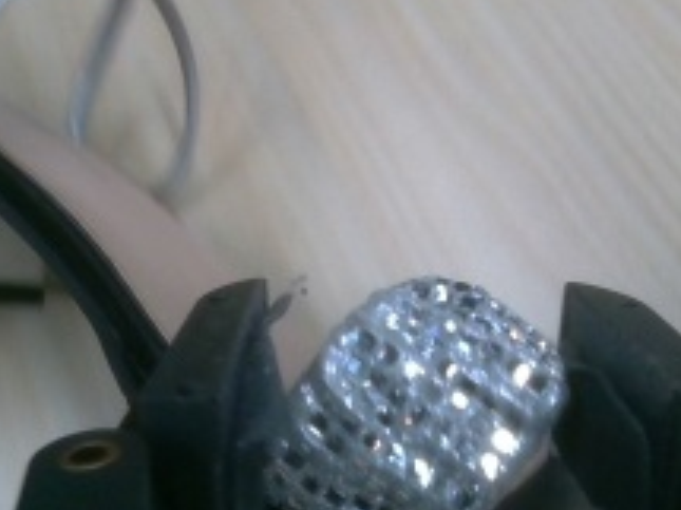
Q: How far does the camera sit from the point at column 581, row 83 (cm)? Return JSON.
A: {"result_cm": 22.6}
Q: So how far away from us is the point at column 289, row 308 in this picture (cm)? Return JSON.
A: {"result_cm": 19.6}
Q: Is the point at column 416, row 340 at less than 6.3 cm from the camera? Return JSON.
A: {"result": false}
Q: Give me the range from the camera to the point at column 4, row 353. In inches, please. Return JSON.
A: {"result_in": 7.7}
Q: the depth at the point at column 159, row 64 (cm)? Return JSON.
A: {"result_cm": 23.5}
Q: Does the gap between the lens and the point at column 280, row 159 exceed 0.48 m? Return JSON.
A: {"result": false}
